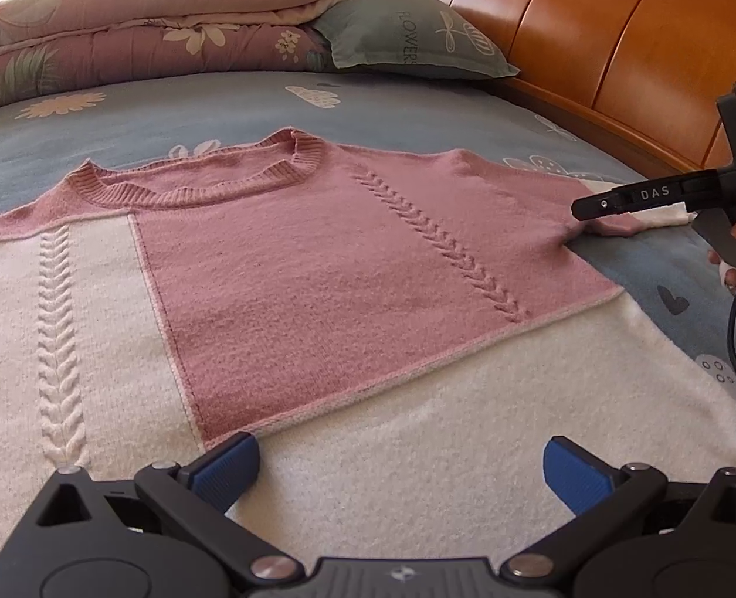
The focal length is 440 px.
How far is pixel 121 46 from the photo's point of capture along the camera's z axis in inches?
23.19

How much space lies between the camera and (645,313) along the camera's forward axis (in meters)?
0.278

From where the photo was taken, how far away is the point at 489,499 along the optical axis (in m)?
0.142

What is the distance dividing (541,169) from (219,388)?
49.7cm

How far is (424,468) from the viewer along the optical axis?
150 mm

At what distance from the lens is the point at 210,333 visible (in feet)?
0.617

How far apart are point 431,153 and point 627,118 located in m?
0.548

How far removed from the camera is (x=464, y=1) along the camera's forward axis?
0.958 metres

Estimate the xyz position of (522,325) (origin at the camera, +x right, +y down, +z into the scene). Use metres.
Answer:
(0.084, 0.013, 0.227)

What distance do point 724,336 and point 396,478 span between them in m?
0.326

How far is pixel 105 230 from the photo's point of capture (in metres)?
0.243

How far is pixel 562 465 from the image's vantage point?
0.391 feet

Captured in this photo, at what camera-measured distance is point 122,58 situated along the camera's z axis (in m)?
0.598

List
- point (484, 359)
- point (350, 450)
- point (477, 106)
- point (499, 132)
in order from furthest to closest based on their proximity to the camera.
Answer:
point (477, 106), point (499, 132), point (484, 359), point (350, 450)

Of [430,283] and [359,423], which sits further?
[430,283]

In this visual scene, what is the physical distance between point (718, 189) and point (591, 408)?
195mm

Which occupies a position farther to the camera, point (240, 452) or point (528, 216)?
point (528, 216)

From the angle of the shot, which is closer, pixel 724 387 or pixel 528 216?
pixel 724 387

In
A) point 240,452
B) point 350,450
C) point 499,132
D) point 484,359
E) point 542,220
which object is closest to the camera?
point 240,452

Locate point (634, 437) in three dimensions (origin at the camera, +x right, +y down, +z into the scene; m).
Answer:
(0.129, 0.066, 0.176)

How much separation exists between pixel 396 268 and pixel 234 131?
28.0 centimetres

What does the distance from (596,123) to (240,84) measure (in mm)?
659

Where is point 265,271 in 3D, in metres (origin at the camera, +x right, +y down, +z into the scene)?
(-0.055, -0.015, 0.228)
